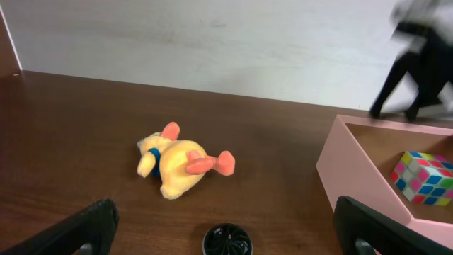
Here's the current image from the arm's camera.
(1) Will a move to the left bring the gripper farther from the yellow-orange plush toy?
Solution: No
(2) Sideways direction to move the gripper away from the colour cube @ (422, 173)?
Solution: left
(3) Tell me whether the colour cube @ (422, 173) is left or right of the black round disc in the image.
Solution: right
